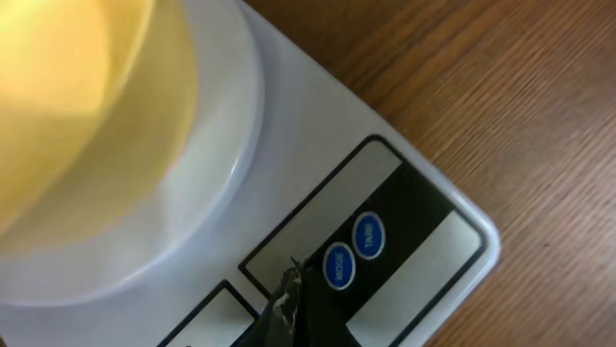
the bowl at pixel (x=77, y=106) lateral side vs the fingertips: left
fingertip plane to the bowl at pixel (x=77, y=106): 36 millimeters
Image vertical correction to aim the jaws at the bowl at pixel (x=77, y=106): up
